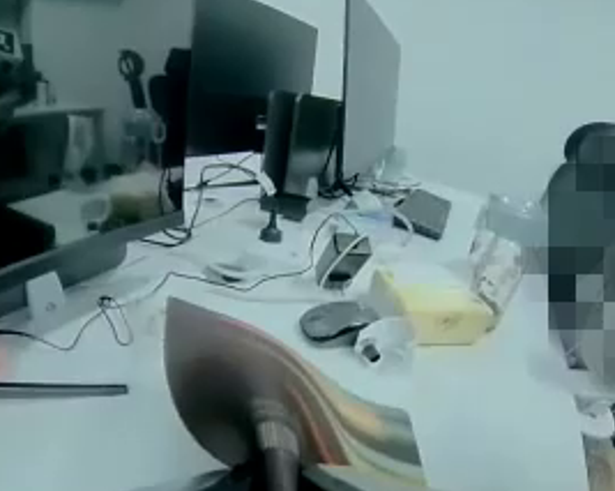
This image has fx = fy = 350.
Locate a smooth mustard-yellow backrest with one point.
not in view
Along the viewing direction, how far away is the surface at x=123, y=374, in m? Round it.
0.28
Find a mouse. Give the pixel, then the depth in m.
x=335, y=323, 0.37 meters
